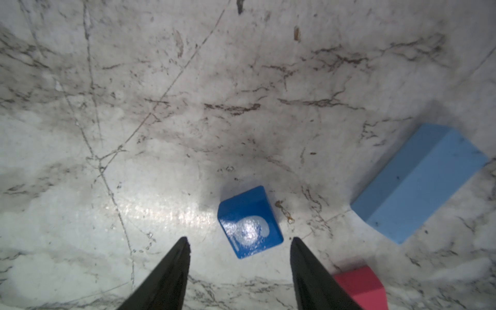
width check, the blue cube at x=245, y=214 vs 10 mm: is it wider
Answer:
Yes.
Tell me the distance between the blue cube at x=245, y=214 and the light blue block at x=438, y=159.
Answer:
I'd say 102 mm.
